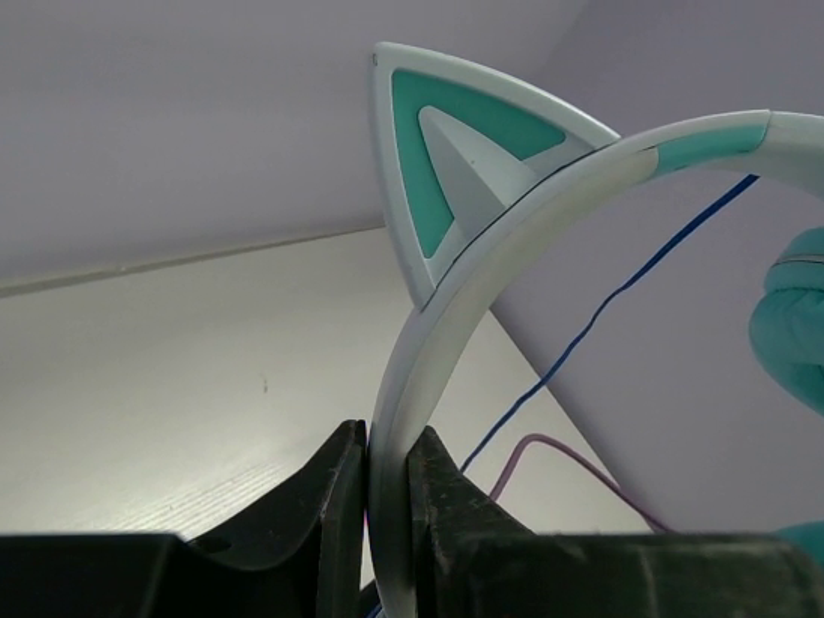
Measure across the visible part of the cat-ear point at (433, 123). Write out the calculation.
Physical size ≈ 4.0 cm
Endpoints: (373, 53), (506, 208)
Apparent size = √((506 − 373)² + (208 − 53)²) = 204 px
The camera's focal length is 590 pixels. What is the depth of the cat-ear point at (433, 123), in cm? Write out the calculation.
Depth = focal length × physical size ÷ apparent size = 590 × 4.0 ÷ 204 = 11.6 cm
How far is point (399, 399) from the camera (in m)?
0.123
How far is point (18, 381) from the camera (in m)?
0.560
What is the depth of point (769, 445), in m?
0.777
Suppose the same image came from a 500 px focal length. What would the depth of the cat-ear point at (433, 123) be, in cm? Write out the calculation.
Depth = focal length × physical size ÷ apparent size = 500 × 4.0 ÷ 204 = 9.8 cm
